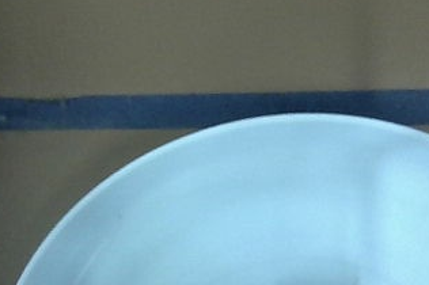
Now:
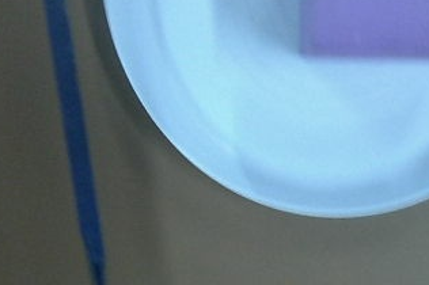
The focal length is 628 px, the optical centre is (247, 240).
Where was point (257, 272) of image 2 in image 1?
out of view
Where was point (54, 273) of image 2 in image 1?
out of view
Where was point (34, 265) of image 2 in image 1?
out of view
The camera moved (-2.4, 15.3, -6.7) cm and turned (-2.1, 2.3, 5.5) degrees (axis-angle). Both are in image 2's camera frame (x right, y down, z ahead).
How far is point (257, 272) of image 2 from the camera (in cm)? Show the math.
In image 1: out of view, so can't triangulate
Depth ≈ 30.6 cm
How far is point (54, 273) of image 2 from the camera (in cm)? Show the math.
In image 1: out of view, so can't triangulate
Depth ≈ 30.3 cm
